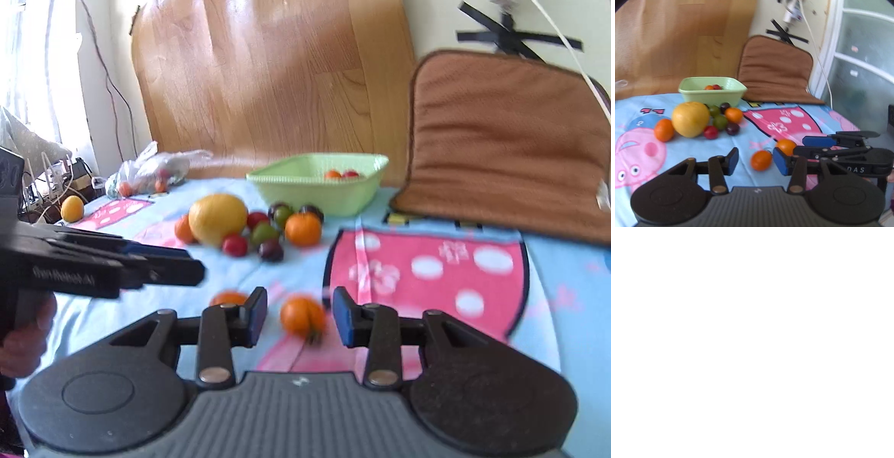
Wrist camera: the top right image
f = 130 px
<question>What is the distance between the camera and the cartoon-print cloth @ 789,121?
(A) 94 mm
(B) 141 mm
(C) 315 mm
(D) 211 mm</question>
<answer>C</answer>
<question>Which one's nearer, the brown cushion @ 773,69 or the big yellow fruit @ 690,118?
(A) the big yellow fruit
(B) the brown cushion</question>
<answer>A</answer>
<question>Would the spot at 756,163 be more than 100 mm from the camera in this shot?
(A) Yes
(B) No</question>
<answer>A</answer>
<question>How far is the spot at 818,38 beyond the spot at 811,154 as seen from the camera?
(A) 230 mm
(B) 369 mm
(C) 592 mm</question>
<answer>B</answer>
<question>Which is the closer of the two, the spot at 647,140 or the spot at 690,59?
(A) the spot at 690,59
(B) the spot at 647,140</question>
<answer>B</answer>
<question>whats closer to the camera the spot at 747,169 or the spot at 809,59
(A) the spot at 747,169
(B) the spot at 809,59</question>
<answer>A</answer>
